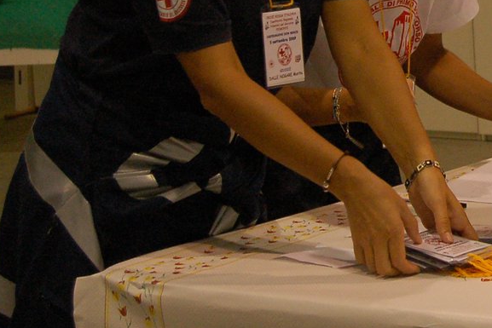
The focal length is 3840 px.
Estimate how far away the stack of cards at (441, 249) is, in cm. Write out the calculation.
Edges: (408, 242), (479, 254)
Actual size ≈ 11.4 cm
Apparent size = √((479 - 408)² + (254 - 242)²) = 72 px
Depth = focal length × actual size / apparent size = 3840 × 11.4 / 72 = 608.0 cm
